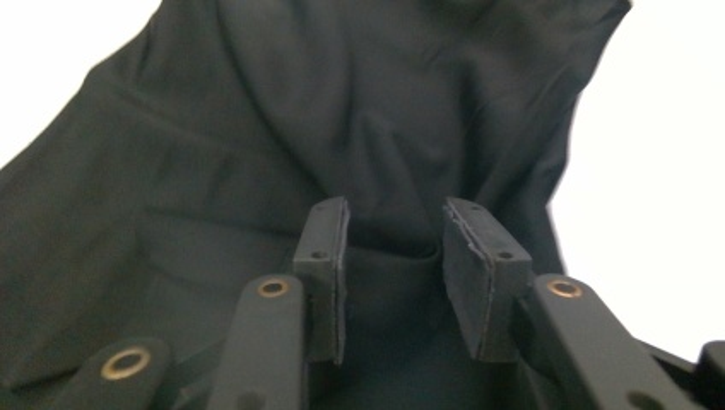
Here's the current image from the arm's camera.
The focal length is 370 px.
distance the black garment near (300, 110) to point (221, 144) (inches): 1.5
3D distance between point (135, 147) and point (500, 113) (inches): 6.4
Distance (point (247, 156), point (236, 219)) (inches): 1.2
